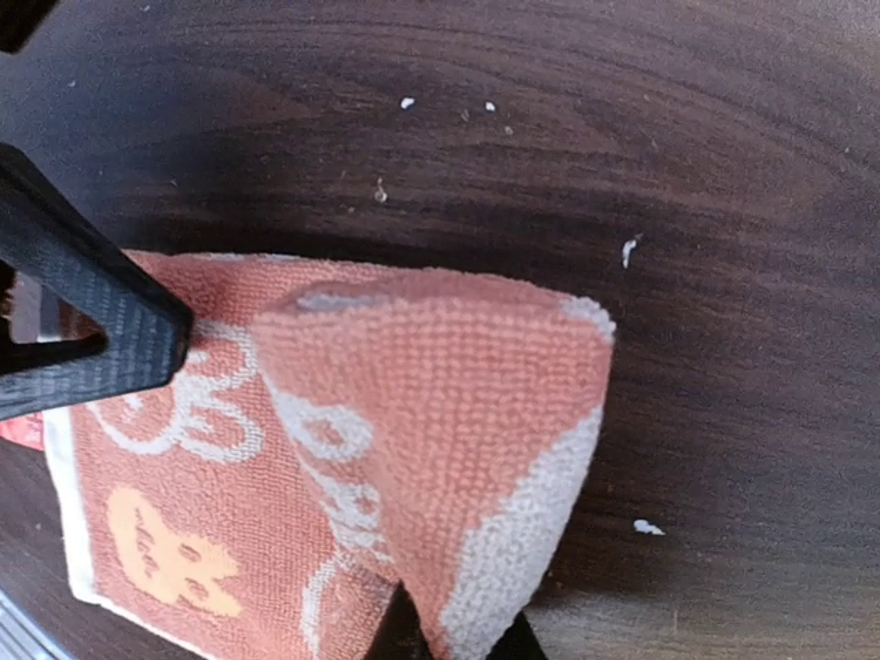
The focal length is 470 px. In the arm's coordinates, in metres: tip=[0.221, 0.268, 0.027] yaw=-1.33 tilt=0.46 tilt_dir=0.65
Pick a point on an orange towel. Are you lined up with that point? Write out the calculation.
Orange towel: pixel (367, 426)
Spot straight below the gripper: (468, 541)
Offset right in the image ≈ -0.008 m
Offset up in the image ≈ 0.039 m
Image right, in the arm's axes = (cos(yaw), sin(yaw)) = (cos(-1.33), sin(-1.33)) = (0.238, -0.971)
Image up, in the arm's axes = (-sin(yaw), cos(yaw)) = (0.971, 0.238)
Move = offset right · image right + offset up · image up = -0.008 · (0.238, -0.971) + 0.039 · (0.971, 0.238) = (0.036, 0.017) m
New position = tip + move = (0.221, 0.268) + (0.036, 0.017) = (0.257, 0.285) m
Length of the move = √(0.036² + 0.017²) = 0.040 m
Lined up (within 0.02 m)? 0.040 ≥ 0.02, so no
